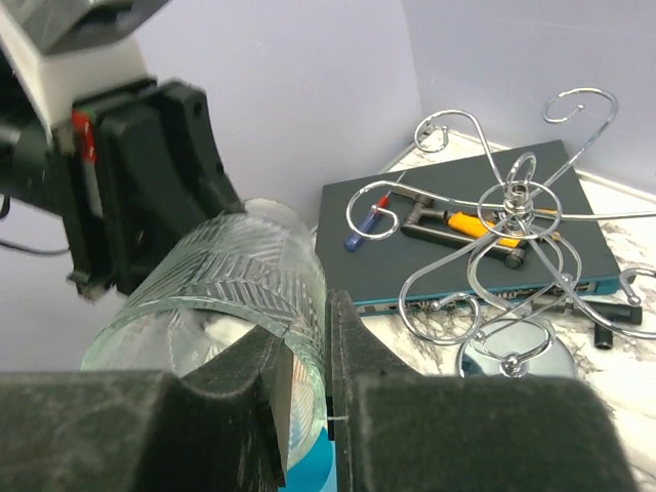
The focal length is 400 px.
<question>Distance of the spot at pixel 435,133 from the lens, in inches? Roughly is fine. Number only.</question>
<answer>35</answer>
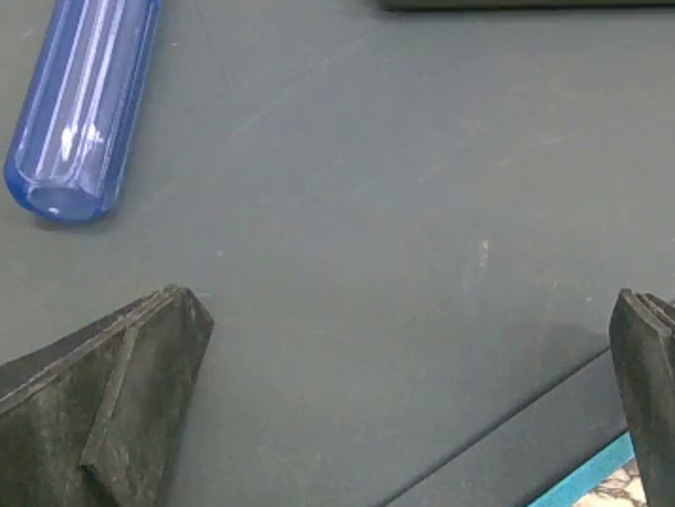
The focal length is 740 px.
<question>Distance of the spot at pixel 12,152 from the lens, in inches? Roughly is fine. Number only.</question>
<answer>7</answer>
